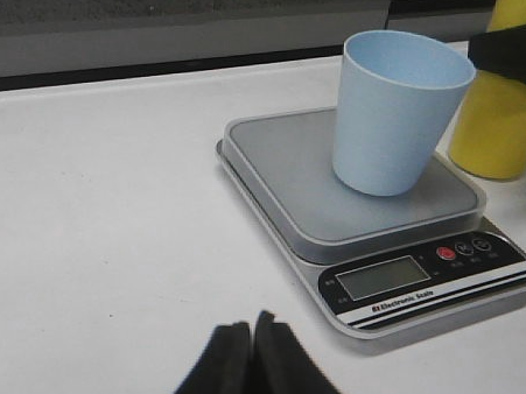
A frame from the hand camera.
Q: Suppose the robot wants the cup to leave its view as fast as possible. Should it rotate the camera left or right?
A: Left
Q: A crop window starts centred on the image; to move it farther from the yellow bottle near 502,118, should it slide right or left?
A: Left
Q: In image terms, which way, right or left, should the gripper shift to go from the cup over to the yellow bottle near 502,118?
A: Right
Q: Does the scale near 387,266 come before or after the image centre in a right-to-left scan?
A: Before
